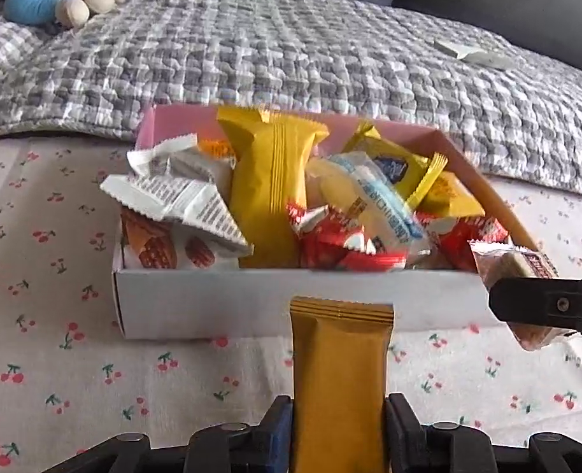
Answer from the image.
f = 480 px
> Depth reading at the checked blanket seen at x=311, y=43 in m?
Around 0.487 meters
> how far the checked blanket seen at x=311, y=43 from the gold foil snack bar seen at x=340, y=393
Give it in m.
Around 0.441 meters
> the gold foil snack bar seen at x=340, y=393 or the point at x=580, y=52 nearer to camera
The gold foil snack bar seen at x=340, y=393
> Can you tell how far the point at x=307, y=162 is from the camera in m?
Around 0.314 meters
> What depth would a depth sensor at the camera report for the point at x=97, y=289 in m?
Around 0.266 meters
